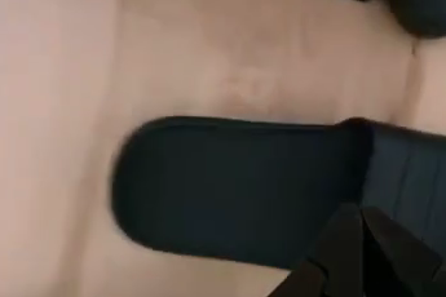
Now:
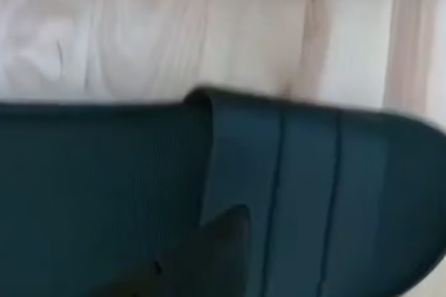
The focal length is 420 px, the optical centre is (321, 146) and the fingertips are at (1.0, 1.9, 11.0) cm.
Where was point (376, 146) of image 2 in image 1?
out of view
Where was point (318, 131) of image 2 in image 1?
[426, 149]
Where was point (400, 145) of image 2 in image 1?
out of view
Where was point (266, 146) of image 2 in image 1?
[397, 157]
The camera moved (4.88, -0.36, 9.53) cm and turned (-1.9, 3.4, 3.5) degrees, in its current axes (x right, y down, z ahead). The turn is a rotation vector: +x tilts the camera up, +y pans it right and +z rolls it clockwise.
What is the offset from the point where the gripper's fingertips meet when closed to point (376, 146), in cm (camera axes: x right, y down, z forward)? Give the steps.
In image 1: out of view, so can't triangulate
Depth by eye ≈ 17.9 cm
Right of the camera = (x - centre x) × depth / focal length = (376 - 321) × 17.9 / 420 = 2.3 cm
Down from the camera = (y - centre y) × depth / focal length = (146 - 146) × 17.9 / 420 = 0.0 cm
Offset = (right, down, depth) - fingertips = (2.3, 0.0, 17.9) - (1.0, 1.9, 11.0) = (1.3, -1.9, 6.9) cm
If I closed now, would that point be between the fingertips? no
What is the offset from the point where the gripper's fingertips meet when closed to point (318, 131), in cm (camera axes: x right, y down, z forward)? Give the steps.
In image 1: (426, 149)
Lens distortion: small
Corrected for the turn = (426, 149) rotated by (1.9, -3.4, -3.5) degrees = (400, 130)
Disparity in x = 400 - 318 = 82 px
Pixels from centre = 400 - 321 = 79 px
Depth = (focal length × move right - pixels from centre × move ahead) / disparity = (420 × 4.88 - 79 × 9.53) / 82 = (2049.6 - 752.87) / 82 = 1296.73 / 82 = 15.8 cm
Right of the camera = (x - centre x) × depth / focal length = (318 - 321) × 15.8 / 420 = -0.1 cm
Down from the camera = (y - centre y) × depth / focal length = (131 - 146) × 15.8 / 420 = -0.6 cm
Offset = (right, down, depth) - fingertips = (-0.1, -0.6, 15.8) - (1.0, 1.9, 11.0) = (-1.1, -2.5, 4.8) cm
If I closed now, would that point be between the fingertips? no
